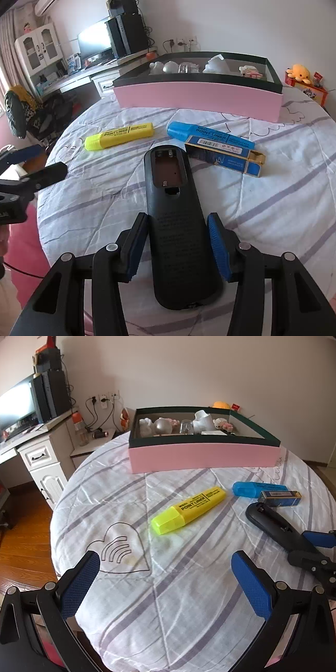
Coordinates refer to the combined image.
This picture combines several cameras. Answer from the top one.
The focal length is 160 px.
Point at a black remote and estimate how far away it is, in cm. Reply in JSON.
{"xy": [174, 196], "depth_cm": 11.9}
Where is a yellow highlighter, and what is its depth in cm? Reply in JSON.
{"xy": [120, 136], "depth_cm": 19.1}
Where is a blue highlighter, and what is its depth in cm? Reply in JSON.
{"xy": [205, 133], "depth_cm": 15.8}
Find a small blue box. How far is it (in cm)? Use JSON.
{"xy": [226, 159], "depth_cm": 14.2}
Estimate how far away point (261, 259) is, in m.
0.062
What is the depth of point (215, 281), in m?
0.081
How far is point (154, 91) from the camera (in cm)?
22.7
